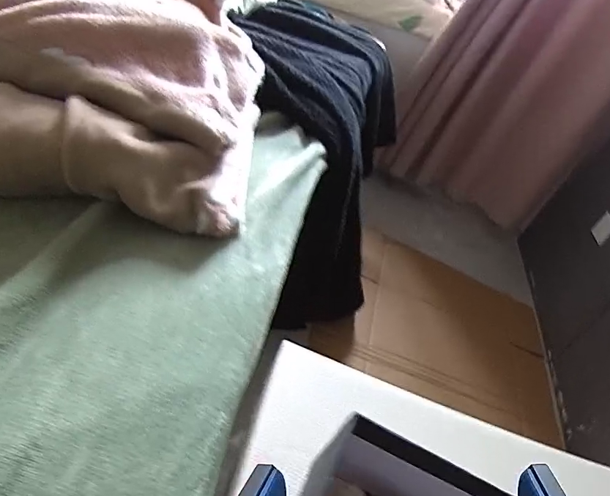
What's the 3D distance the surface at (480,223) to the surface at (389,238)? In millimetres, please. 499 mm
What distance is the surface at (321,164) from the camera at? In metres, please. 0.536 m
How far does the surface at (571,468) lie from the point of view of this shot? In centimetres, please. 27.4 cm
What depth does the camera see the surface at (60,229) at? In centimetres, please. 28.0 cm
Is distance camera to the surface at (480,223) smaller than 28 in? nope
